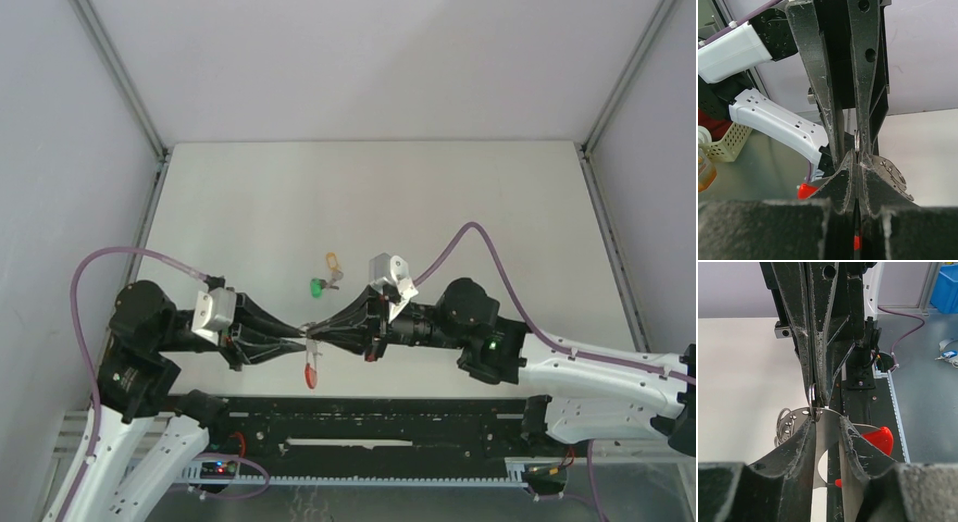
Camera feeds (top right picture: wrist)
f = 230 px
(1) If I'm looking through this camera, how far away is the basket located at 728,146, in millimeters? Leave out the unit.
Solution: 657
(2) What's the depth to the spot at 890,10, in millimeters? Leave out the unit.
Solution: 559
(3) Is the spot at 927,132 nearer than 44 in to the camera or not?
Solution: yes
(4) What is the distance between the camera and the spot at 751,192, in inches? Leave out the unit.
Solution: 23.0
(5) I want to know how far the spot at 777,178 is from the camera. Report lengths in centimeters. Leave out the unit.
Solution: 60.0
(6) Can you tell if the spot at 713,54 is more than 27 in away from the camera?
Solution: no
